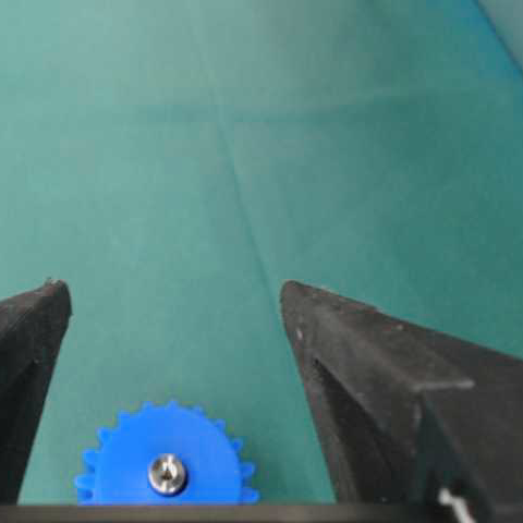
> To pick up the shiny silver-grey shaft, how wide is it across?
0.013 m wide.
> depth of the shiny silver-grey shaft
I'd estimate 0.234 m.
